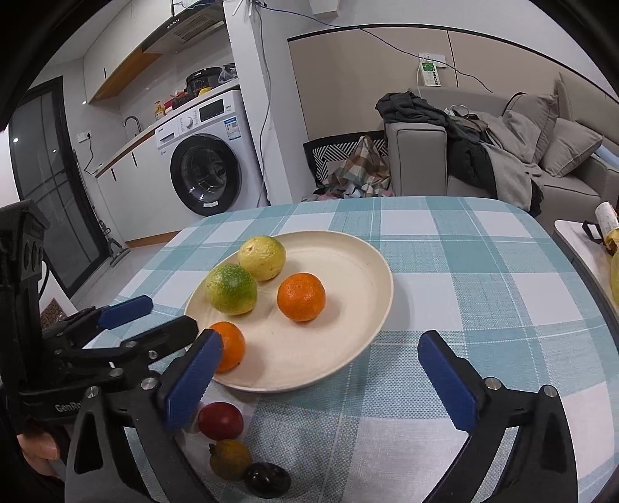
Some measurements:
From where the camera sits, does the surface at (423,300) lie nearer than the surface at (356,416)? Nope.
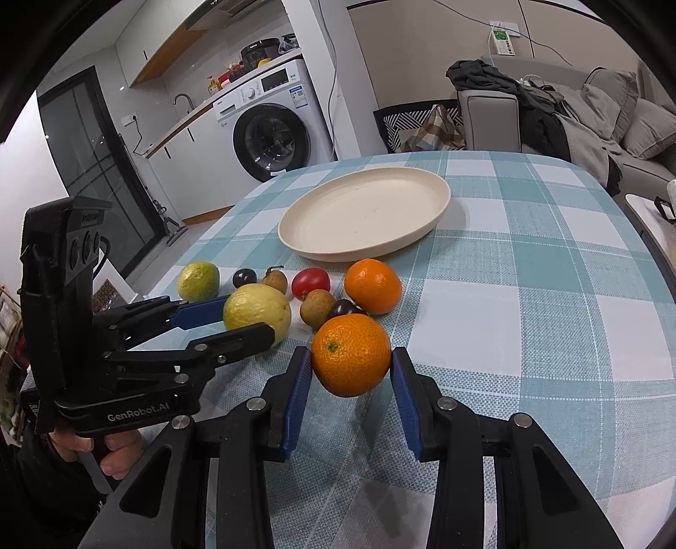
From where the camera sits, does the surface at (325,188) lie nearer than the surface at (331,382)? Nope.
